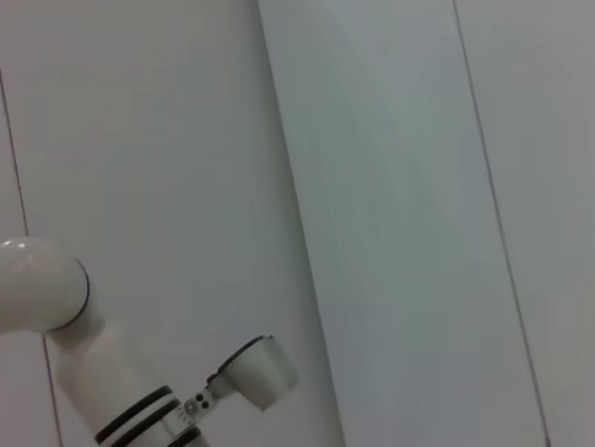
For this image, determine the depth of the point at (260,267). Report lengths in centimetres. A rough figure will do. Close to 107cm.
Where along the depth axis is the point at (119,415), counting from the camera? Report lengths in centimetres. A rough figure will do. It's about 51cm away.
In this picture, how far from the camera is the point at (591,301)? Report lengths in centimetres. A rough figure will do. Looks like 64cm.
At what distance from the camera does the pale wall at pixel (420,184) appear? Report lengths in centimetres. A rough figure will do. About 83cm.
